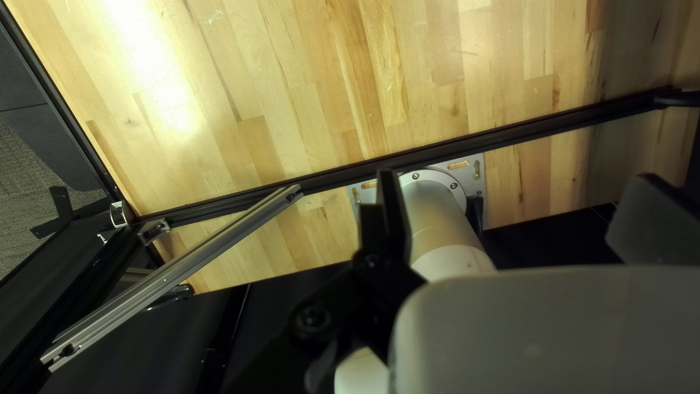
(1) Estimate the real-world distance between the surface at (170, 324) and the surface at (168, 185).
Solution: approximately 43 centimetres
(2) Identify whichever of the surface at (565, 130) and the surface at (562, 327) lies farther from the camera.
Solution: the surface at (565, 130)
(3) From the camera's point of view, is the surface at (354, 343) more than 5 centimetres away?
Solution: yes
(4) Camera-to-surface at (588, 358) range?
Solution: approximately 6 centimetres
(5) Find the distance between the surface at (168, 185) and the camera.
Solution: approximately 51 centimetres
(6) So is the surface at (170, 324) further from the camera than 200 centimetres, would you say?
Solution: no
(7) Find the distance between the surface at (233, 334) and the camera.
Solution: approximately 85 centimetres
(8) The surface at (562, 327) and the surface at (565, 130): distance?
Solution: approximately 50 centimetres
